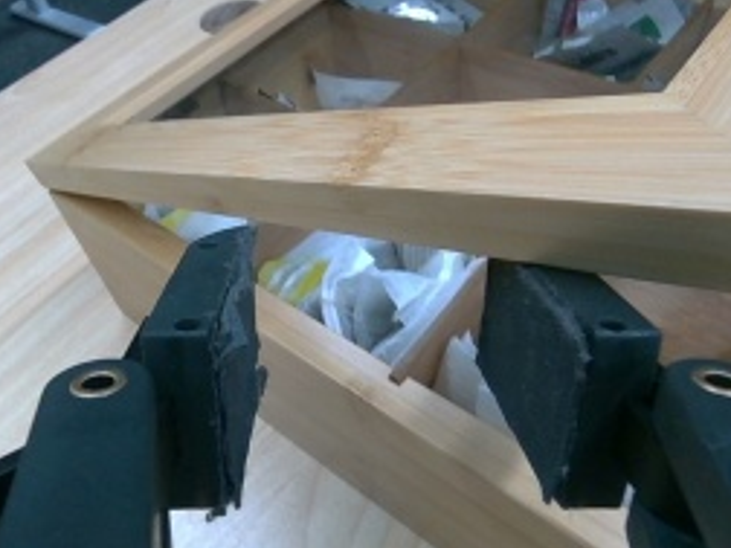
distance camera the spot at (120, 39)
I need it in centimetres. Roughly 44.6 centimetres
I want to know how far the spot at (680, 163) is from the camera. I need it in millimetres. Roughly 88 millimetres
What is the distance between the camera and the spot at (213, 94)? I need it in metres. Roughly 0.255 metres
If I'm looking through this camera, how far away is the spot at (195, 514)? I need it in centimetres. Roughly 21.5 centimetres
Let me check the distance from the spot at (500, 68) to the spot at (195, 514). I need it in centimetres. Roughly 20.2 centimetres
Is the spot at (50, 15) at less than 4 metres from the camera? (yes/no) Yes
